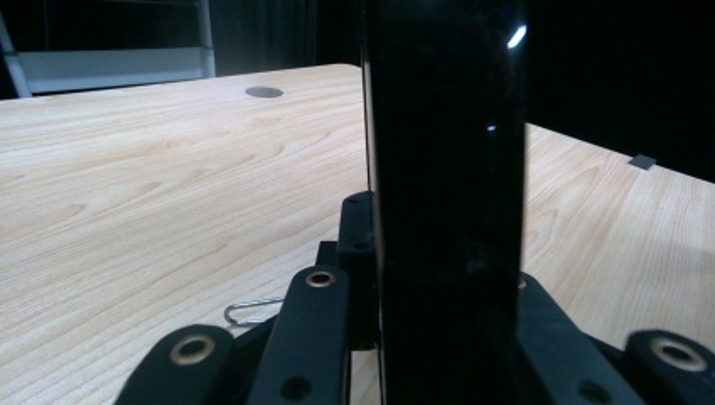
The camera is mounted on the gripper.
Question: Give me the depth of the surface at <17, 205>.
Answer: about 23.4 cm

Question: how far away is the surface at <279, 210> from the surface at <248, 172>
Answer: about 6.0 cm

Question: At what distance from the camera does the surface at <626, 191> appear?
Answer: about 36.8 cm

